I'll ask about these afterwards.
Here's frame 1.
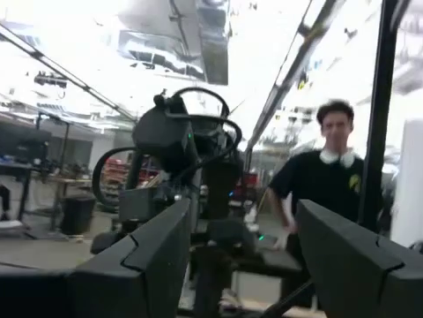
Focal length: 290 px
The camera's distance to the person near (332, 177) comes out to 1.23 meters.
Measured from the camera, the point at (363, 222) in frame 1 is 0.67 meters away.
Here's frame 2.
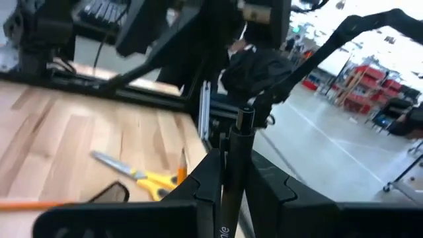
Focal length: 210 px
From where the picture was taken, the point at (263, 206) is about 0.07 meters away.
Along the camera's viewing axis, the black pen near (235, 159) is 0.09 meters out.
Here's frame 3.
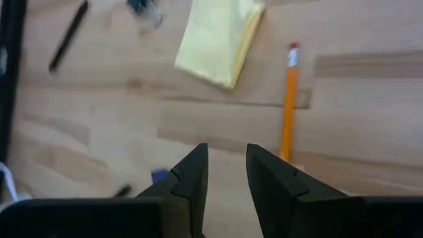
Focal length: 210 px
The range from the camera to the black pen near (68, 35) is 0.35 meters.
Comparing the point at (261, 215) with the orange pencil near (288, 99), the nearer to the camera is the point at (261, 215).
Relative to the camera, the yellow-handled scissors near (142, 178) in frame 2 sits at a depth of 0.35 meters.
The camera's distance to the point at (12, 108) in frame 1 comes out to 4.60 meters.
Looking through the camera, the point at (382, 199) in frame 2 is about 2.54 meters away.
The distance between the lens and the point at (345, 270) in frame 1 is 0.07 meters.
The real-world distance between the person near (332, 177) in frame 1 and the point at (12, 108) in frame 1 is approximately 5.08 meters.
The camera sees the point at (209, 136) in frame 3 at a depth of 0.21 meters.
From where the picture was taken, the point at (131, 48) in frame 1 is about 3.95 meters away.
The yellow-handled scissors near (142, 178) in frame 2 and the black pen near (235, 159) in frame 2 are 0.29 meters apart.
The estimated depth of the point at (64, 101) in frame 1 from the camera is 4.68 meters.
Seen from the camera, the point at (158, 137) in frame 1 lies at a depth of 0.29 meters.
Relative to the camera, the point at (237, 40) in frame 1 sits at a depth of 3.49 meters.
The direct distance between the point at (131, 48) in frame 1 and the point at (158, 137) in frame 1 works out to 4.08 meters.
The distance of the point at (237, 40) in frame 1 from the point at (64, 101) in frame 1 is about 2.99 meters.
